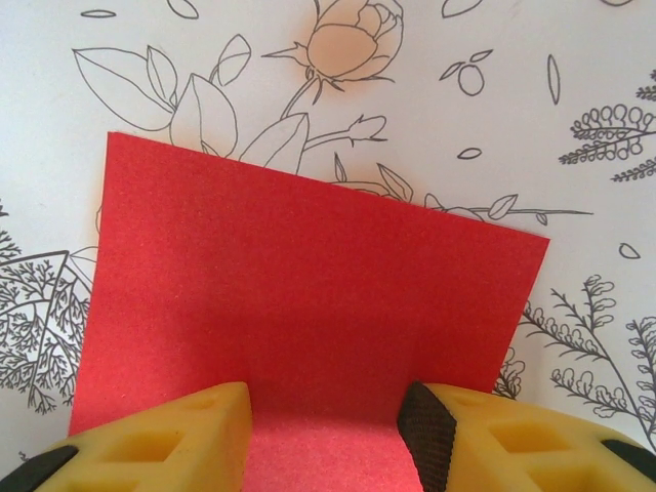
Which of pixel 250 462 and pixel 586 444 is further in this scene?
pixel 250 462

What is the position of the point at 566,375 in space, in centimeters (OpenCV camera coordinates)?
(5.0, 2.7, 8.4)

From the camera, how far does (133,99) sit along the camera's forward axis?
8.6cm

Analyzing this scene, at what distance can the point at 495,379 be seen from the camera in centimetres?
8.6

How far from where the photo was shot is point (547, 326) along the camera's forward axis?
0.082 metres

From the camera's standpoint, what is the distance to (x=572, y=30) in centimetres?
7.0

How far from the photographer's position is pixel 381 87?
0.077m

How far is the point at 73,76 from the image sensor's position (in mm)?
87

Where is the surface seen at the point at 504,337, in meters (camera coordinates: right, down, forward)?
(0.036, 0.019, 0.084)

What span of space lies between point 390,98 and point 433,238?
2.9cm

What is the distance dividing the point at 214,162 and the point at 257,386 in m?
0.052

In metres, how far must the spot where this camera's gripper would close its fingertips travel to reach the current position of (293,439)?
0.015

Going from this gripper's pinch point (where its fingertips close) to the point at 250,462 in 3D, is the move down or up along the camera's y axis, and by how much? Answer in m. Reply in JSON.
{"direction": "down", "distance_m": 0.018}

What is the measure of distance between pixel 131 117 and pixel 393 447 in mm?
95

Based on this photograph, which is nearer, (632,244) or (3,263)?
(632,244)

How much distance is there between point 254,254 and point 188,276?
0.017 meters

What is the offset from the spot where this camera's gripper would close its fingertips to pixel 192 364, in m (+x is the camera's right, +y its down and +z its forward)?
(-0.034, -0.008, 0.001)

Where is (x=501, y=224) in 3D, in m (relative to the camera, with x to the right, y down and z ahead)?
(0.034, -0.004, 0.079)

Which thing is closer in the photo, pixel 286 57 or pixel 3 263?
pixel 286 57

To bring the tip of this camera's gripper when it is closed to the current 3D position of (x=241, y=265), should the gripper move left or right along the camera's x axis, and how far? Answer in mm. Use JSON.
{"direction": "left", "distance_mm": 21}

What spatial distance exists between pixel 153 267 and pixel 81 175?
1.06 inches

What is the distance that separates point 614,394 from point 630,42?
68 millimetres

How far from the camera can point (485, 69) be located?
74mm

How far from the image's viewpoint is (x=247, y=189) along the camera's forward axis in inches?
3.34

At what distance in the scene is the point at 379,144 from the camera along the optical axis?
3.14 inches
